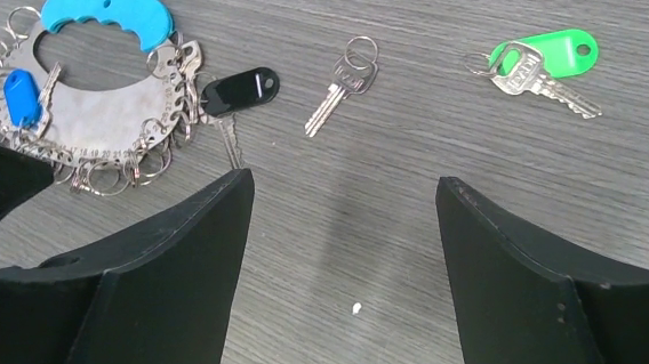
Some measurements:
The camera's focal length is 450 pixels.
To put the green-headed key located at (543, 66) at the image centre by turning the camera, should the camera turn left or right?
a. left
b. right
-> b.
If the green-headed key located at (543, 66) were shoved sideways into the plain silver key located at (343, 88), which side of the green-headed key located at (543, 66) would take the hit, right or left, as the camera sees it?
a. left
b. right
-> a.
